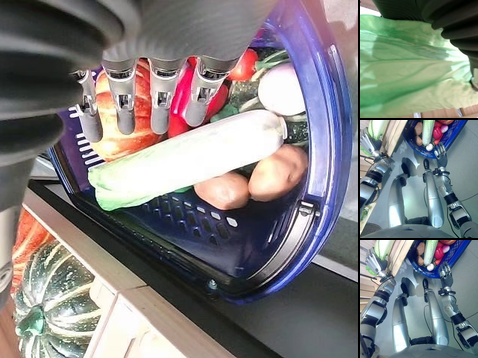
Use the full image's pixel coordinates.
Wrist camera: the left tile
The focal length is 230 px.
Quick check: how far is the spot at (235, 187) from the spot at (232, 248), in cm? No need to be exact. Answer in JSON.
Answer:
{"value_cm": 11}
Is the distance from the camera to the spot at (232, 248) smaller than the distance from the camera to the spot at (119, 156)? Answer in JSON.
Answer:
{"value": true}
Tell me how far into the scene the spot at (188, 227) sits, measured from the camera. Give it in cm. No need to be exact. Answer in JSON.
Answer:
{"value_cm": 44}
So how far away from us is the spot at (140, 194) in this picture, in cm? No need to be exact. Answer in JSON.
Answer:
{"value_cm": 41}
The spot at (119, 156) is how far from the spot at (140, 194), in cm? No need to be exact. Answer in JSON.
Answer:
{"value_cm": 10}
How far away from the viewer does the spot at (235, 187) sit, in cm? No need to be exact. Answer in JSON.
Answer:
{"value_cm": 44}
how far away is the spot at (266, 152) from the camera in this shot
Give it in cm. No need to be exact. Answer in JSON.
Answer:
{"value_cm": 40}
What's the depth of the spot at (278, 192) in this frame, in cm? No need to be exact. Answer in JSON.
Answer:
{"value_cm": 40}
